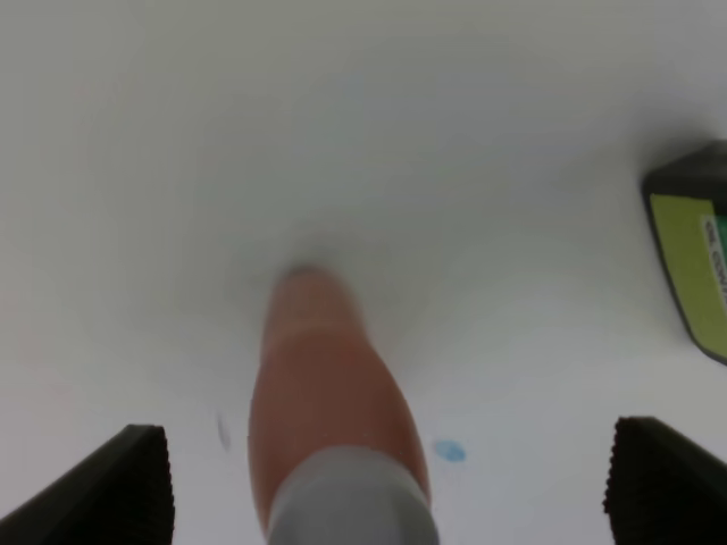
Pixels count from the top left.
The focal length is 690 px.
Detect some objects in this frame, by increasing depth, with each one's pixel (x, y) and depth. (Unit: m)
brown bottle: [320, 384]; 0.140 m
black and green box: [685, 200]; 0.196 m

